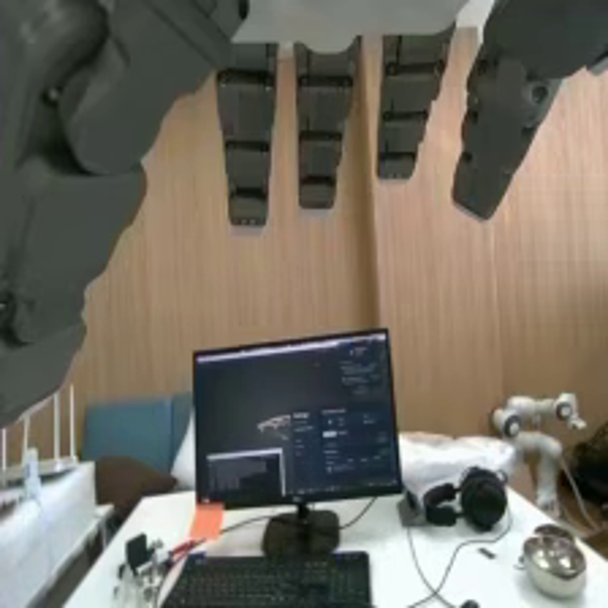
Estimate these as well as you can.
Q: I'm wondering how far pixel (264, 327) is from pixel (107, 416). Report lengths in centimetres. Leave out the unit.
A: 109.5
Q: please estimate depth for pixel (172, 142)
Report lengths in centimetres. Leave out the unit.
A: 267.3
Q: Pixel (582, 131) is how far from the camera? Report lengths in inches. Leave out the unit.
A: 114.2
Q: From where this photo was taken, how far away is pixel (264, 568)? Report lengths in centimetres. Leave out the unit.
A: 85.5
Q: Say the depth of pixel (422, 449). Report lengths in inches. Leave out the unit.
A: 41.4
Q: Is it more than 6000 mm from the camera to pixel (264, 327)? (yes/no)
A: no
